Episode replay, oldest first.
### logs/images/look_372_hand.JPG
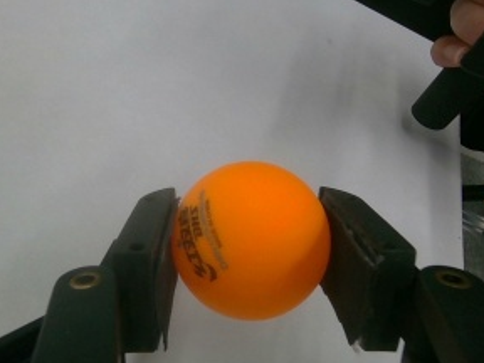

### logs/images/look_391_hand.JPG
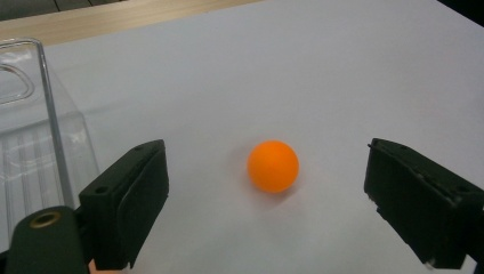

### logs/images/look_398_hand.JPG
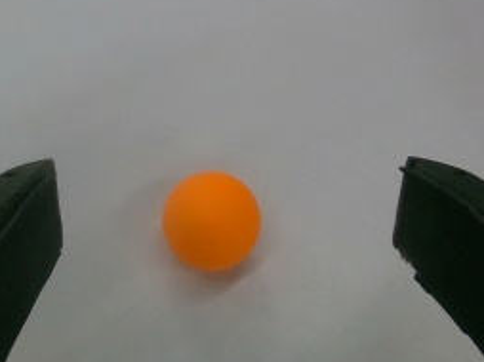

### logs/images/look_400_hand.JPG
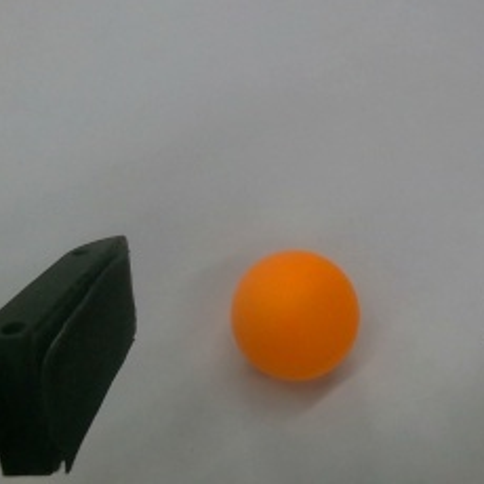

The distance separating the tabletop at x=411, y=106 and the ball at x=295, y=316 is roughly 14.7 centimetres.
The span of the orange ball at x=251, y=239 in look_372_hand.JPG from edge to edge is 3.4 centimetres.
